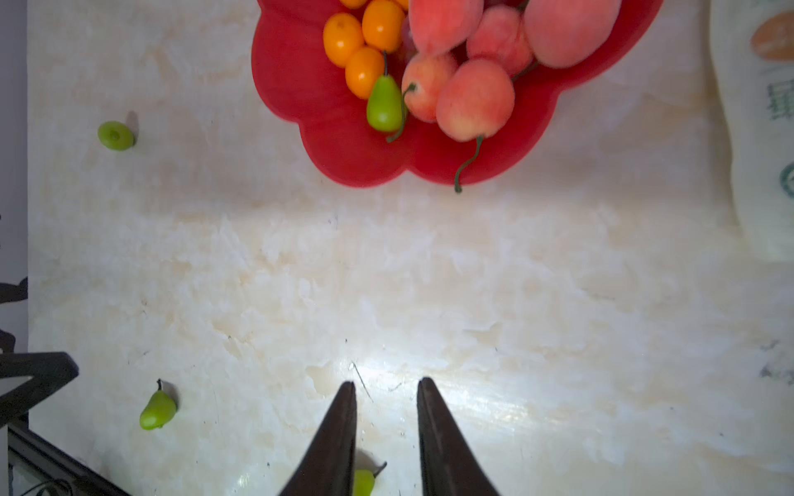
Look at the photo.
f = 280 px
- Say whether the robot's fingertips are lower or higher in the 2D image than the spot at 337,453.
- The robot's fingertips are higher in the 2D image.
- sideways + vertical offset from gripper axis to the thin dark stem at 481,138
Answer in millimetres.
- Shift 59 mm right and 61 mm up.
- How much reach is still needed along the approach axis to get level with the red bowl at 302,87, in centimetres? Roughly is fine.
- 18 cm or so.
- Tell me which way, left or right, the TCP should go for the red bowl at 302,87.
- Left, no doubt.
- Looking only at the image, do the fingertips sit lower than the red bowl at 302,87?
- Yes.
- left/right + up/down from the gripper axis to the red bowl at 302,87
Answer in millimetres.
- Move the gripper 63 mm left and 87 mm up.
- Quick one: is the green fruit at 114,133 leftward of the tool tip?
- Yes.
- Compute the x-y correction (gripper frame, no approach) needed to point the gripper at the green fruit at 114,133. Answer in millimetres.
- Shift 309 mm left and 42 mm up.
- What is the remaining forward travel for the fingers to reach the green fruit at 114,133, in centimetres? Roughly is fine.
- 28 cm along the approach axis.
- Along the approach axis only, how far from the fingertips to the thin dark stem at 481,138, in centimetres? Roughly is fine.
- 11 cm more.
